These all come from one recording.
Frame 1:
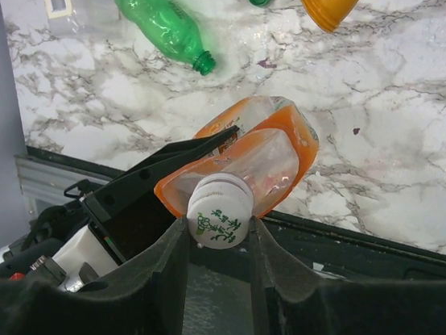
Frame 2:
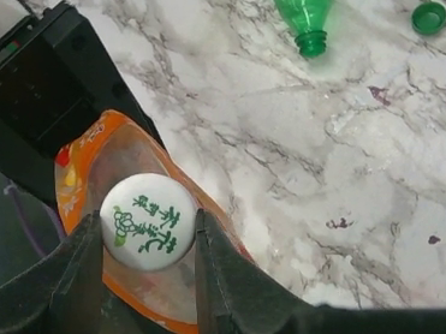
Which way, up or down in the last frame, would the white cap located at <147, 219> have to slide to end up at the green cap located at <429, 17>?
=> up
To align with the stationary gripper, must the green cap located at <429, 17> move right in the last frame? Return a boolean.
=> false
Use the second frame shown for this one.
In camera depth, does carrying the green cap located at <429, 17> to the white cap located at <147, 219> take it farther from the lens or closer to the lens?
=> closer
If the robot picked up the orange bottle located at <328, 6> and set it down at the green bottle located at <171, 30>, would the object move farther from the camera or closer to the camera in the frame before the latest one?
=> farther
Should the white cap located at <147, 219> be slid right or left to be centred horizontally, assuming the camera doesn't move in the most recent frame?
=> right
